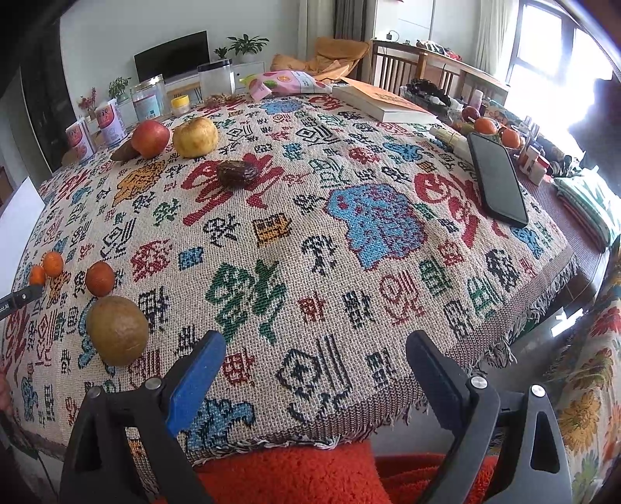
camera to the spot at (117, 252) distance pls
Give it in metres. Approximately 0.186 metres
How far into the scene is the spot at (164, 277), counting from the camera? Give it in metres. Approximately 0.172 metres
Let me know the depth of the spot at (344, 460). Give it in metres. Approximately 0.101 metres
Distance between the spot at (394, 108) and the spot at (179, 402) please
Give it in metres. Approximately 0.483 metres
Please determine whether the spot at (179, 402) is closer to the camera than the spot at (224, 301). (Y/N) Y
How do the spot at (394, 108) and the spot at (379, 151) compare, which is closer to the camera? The spot at (379, 151)
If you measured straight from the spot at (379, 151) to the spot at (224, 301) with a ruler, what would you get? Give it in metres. Approximately 0.272 metres
